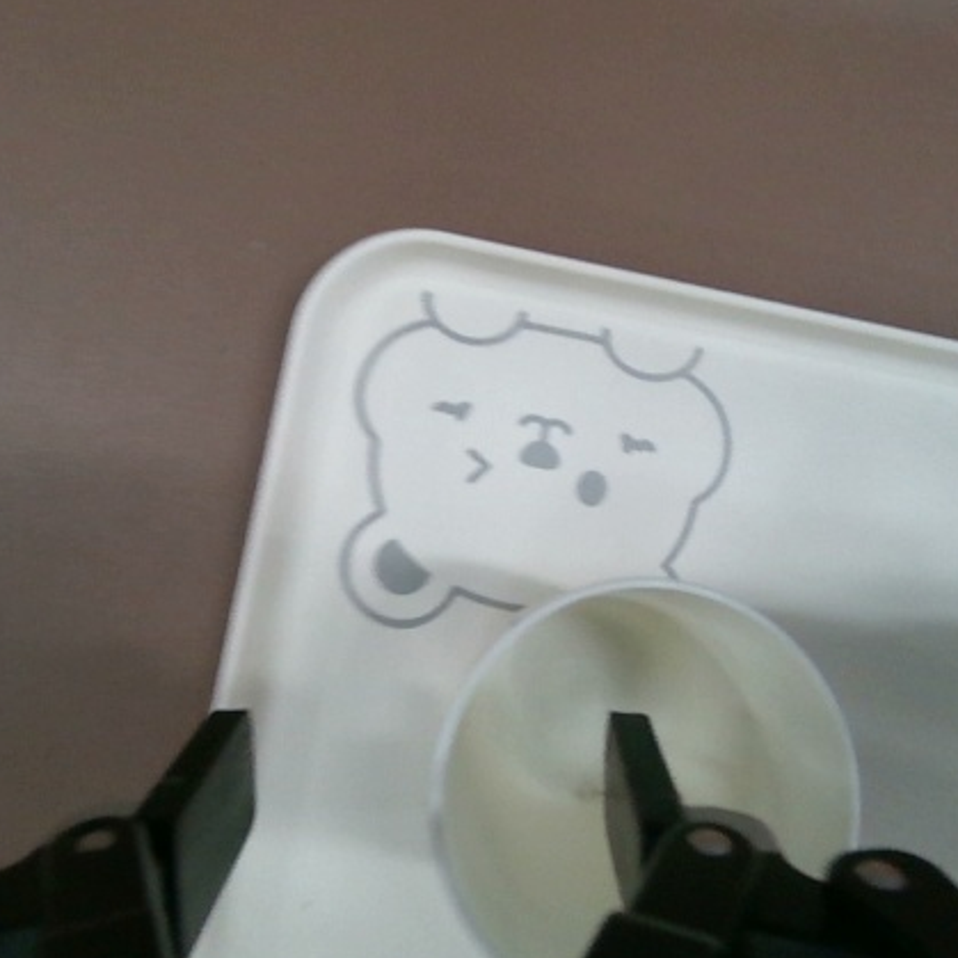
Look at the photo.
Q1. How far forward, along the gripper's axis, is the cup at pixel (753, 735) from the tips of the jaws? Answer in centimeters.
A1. Roughly 5.2 centimeters

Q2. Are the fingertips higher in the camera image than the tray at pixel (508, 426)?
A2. No

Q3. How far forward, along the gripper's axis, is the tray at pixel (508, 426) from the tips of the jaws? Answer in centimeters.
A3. Roughly 7.6 centimeters

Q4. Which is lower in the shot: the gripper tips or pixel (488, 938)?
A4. Pixel (488, 938)

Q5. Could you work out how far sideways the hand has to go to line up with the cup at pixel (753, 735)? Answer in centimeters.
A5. 7.7 centimeters right

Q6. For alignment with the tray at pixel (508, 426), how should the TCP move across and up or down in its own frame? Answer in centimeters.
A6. 1.7 centimeters right, then 6.2 centimeters up

